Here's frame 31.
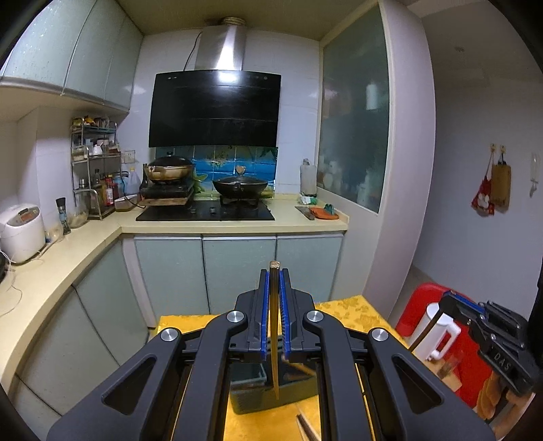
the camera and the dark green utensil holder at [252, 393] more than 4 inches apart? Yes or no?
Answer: yes
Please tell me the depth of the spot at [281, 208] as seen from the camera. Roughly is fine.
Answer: 51 inches
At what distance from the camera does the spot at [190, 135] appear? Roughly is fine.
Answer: 46 inches
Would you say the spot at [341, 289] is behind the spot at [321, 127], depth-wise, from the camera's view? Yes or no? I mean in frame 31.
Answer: no
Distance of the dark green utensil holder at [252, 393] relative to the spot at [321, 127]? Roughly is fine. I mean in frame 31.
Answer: 61 inches
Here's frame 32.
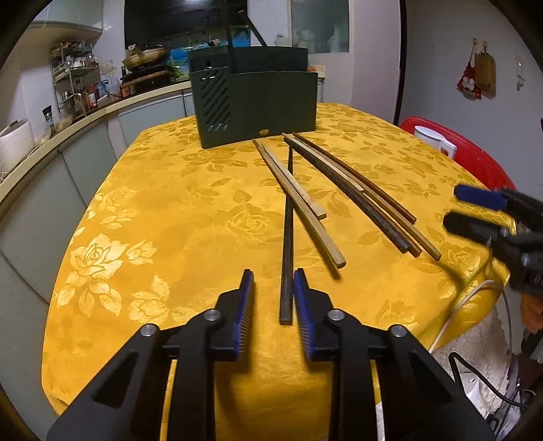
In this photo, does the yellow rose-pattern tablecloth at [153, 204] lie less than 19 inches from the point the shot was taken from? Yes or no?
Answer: yes
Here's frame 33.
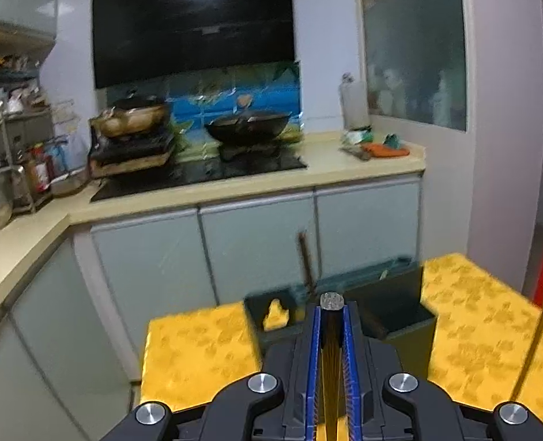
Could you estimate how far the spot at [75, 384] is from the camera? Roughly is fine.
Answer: 32 inches
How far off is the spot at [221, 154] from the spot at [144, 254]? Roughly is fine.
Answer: 19 inches
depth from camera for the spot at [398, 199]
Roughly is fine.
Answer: 45 inches
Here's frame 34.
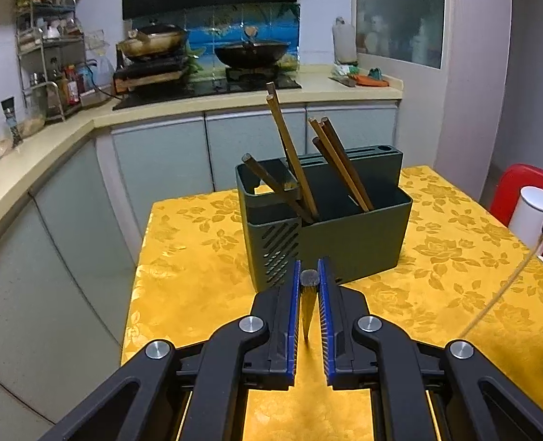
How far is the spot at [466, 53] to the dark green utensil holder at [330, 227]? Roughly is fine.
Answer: 33 inches
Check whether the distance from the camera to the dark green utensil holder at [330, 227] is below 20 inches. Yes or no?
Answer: yes
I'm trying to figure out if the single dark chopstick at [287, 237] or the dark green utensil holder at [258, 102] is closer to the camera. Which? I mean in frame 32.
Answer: the single dark chopstick
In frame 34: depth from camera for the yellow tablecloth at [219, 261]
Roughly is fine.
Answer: 18 inches
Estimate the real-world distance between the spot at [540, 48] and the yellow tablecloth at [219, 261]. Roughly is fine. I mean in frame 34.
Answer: 92 inches
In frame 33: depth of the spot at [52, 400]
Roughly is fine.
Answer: 27 inches
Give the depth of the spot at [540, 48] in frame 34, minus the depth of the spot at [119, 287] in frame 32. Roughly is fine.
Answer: 39 inches
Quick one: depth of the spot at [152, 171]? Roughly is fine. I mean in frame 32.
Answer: 10 inches
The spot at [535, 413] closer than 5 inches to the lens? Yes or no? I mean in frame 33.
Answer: no
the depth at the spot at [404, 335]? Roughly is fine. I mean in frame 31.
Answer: 29 inches
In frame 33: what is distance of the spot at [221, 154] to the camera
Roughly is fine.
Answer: 52 inches
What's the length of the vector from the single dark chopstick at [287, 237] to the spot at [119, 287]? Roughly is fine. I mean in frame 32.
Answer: 5 inches
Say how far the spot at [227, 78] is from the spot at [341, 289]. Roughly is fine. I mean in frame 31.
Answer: 58 inches
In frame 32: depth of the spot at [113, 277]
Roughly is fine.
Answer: 5 inches
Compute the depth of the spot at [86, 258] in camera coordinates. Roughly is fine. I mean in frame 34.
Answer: 33 inches
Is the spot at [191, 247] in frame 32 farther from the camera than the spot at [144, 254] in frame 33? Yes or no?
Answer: no
